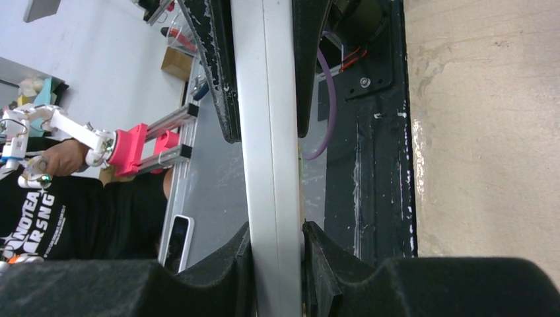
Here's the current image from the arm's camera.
- camera range to the spot at pixel <387, 37>: 369 millimetres
- sensor-to-spot at pixel <110, 204> distance: 944 millimetres
- depth at the spot at pixel <148, 246>: 916 millimetres
- the spot at pixel <235, 61> depth (from camera): 89 millimetres
- the spot at pixel <107, 197> camera depth: 960 millimetres
- straight-line distance the spot at pixel <107, 197> to the spot at pixel <491, 33>: 1081 millimetres
